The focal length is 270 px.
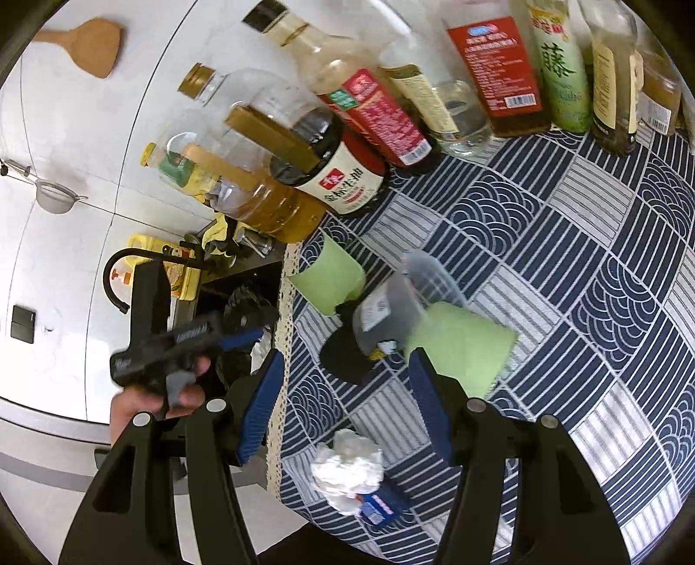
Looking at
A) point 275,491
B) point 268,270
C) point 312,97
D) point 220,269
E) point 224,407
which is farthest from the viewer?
point 220,269

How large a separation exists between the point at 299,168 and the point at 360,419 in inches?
10.41

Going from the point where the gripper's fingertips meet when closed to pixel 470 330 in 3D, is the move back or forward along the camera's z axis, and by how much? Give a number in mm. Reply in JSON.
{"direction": "forward", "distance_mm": 56}

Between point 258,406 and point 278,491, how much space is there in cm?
35.3

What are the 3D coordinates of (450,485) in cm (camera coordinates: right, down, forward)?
(9.7, 17.9, 18.0)

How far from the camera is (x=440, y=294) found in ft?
0.774

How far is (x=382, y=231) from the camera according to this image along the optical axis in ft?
0.977

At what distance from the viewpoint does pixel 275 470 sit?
1.051 ft

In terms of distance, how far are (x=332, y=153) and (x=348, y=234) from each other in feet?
0.378

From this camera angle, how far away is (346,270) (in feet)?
0.932

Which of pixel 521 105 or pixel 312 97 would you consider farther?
pixel 312 97

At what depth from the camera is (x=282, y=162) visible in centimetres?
26.1

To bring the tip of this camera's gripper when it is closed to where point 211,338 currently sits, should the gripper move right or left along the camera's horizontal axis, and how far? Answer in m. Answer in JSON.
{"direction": "left", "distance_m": 0.106}

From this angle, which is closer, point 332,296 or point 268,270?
point 332,296

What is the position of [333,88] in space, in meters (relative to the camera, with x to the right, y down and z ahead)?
(-0.008, -0.161, 0.171)

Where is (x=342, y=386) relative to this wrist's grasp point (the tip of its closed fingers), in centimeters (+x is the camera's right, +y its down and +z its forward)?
(-0.2, 7.3, 15.7)

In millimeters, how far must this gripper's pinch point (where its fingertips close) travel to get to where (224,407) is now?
68

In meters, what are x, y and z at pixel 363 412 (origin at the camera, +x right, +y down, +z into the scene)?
(0.021, 0.131, 0.261)

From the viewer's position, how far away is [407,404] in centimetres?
23.2

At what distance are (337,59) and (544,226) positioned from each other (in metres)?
0.222

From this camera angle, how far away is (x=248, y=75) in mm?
171

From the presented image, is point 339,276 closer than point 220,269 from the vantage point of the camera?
Yes

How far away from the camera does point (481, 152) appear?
0.763 ft

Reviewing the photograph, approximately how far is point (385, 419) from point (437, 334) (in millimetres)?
110

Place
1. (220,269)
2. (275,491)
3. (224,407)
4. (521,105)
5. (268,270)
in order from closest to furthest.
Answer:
1. (224,407)
2. (521,105)
3. (275,491)
4. (268,270)
5. (220,269)

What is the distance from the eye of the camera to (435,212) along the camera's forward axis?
0.844 ft

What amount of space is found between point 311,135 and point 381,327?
19.6 cm
